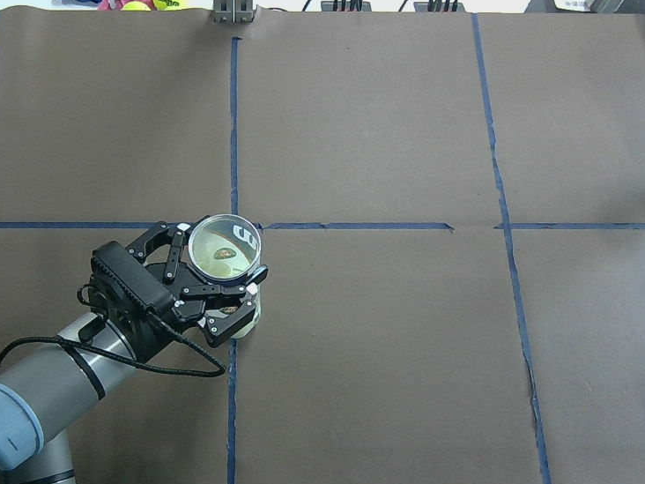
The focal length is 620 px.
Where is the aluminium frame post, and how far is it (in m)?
(233, 3), 0.994 m
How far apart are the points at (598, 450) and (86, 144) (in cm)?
83.2
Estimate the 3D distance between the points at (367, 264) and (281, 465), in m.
0.308
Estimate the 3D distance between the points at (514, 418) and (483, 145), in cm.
41.8
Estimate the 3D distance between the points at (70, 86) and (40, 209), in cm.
22.2
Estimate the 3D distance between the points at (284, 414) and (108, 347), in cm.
30.9
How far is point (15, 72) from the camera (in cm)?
98.1
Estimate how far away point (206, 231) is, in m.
0.681
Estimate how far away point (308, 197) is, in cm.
91.7
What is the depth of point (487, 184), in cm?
93.2
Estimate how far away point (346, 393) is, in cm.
81.3
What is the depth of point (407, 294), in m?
0.861
